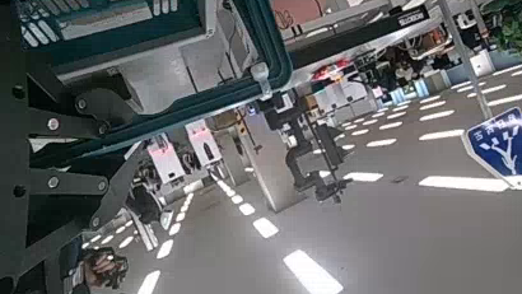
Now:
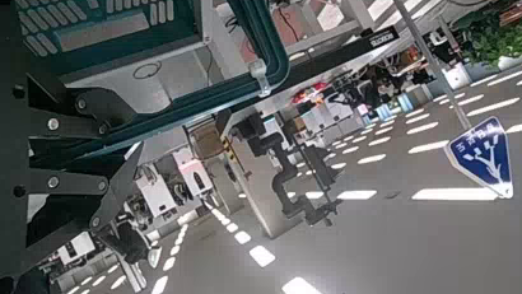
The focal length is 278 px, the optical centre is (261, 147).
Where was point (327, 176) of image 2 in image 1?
[336, 156]
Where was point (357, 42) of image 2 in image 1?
[384, 20]
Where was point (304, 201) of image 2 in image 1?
[316, 177]
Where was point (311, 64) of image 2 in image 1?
[332, 42]
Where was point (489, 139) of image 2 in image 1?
[509, 130]
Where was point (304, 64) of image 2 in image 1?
[327, 40]
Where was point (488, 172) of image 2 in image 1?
[502, 163]
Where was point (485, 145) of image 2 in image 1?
[504, 136]
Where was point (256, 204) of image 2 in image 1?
[263, 178]
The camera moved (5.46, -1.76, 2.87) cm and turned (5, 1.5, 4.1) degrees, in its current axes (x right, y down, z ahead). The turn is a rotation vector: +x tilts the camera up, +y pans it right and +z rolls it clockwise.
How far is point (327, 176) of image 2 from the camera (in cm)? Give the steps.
Same point in image 1: (336, 156)
Lens distortion: small
With the camera's turn undone = (336, 156) rotated by (-5, -1.5, -4.1) degrees = (330, 175)
Shift in x = 330 − 327 = 3 px, too small to triangulate
Depth ≈ 421.6 cm
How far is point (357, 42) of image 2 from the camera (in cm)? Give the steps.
Same point in image 1: (384, 20)
Lens distortion: small
With the camera's turn undone = (384, 20) rotated by (-5, -1.5, -4.1) degrees = (363, 42)
Shift in x = 363 − 357 = 6 px, too small to triangulate
Depth ≈ 167.3 cm
